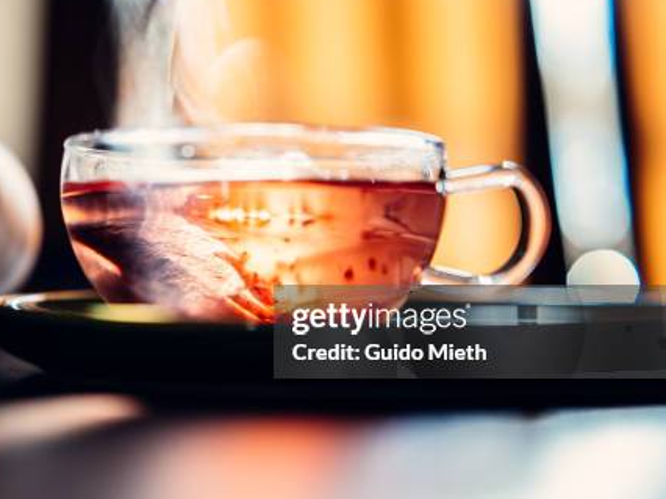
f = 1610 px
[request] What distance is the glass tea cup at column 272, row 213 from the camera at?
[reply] Roughly 35.5 centimetres.
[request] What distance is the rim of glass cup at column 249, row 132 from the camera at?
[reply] Roughly 37.7 centimetres.
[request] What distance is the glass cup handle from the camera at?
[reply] Roughly 39.2 centimetres.
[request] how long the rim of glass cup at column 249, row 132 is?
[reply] Roughly 8.9 centimetres.
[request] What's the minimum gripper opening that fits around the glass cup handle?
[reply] Roughly 2.9 centimetres.
